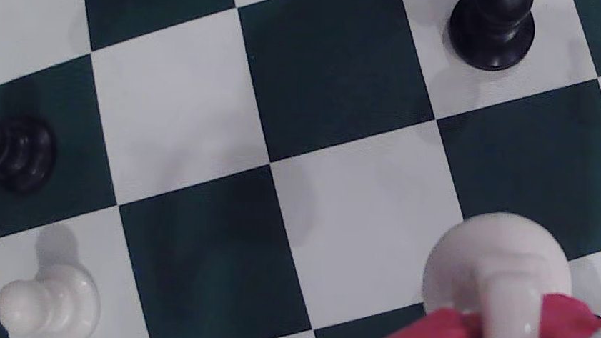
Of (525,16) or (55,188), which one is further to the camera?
(55,188)

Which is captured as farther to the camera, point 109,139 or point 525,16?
point 109,139

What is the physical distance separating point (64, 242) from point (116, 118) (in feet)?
0.103

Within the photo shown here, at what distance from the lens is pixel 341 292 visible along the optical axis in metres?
0.187

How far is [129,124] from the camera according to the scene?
0.652 ft

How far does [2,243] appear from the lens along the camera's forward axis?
0.199 m

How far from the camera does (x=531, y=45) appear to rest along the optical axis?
0.189m

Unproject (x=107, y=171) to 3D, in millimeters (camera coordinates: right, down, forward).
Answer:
(-45, 1, 198)

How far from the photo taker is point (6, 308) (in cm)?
16.5

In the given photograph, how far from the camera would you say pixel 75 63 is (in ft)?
0.665

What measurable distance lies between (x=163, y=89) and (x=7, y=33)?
47mm

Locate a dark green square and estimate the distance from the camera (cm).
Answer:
[533,145], 18.6 cm

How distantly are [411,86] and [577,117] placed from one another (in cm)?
3.7

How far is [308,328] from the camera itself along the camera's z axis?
18.7 centimetres

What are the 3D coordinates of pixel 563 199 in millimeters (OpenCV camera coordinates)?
(56, 7, 183)

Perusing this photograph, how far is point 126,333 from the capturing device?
192mm

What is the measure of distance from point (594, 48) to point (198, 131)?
9.0 centimetres
